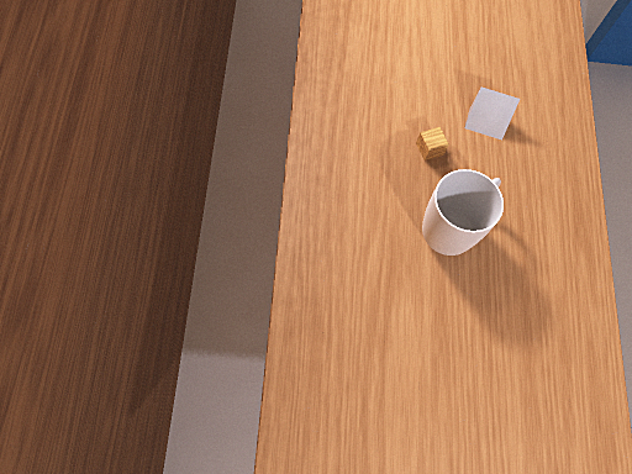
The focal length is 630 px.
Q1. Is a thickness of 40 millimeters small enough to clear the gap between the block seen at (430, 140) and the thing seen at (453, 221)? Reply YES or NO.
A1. YES

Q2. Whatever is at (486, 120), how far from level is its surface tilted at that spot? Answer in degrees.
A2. 56 degrees

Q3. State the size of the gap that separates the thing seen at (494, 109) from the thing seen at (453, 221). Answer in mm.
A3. 129 millimeters

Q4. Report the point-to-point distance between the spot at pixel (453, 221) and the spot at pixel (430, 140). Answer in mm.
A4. 132 millimeters

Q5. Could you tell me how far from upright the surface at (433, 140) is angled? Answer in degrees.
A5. 89 degrees

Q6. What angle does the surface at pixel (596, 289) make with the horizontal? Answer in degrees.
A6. 0 degrees

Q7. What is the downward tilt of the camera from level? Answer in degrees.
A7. 67 degrees

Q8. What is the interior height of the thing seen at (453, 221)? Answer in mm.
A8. 105 millimeters

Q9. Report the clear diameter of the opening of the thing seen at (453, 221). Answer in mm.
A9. 91 millimeters

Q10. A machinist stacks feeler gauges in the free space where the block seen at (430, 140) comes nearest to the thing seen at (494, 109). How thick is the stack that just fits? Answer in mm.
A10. 55 millimeters

